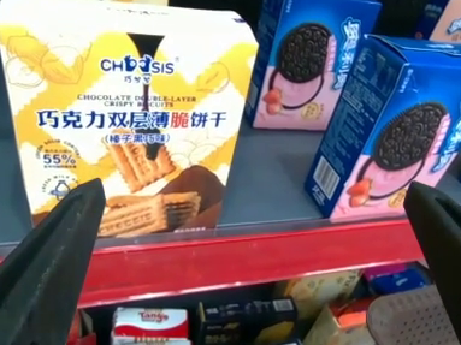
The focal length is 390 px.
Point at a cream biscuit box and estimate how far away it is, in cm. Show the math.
Position in the image: (128, 71)
Opposite edges: (11, 109), (238, 130)
Span in the image = √((238 − 11)² + (130 − 109)²) = 228 px
Real span ≈ 11.6 cm
Distance = focal length × real span ÷ span in the image = 390 × 11.6 ÷ 228 = 19.8 cm
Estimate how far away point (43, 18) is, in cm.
16.4
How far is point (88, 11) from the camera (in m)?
0.178
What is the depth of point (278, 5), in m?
0.346
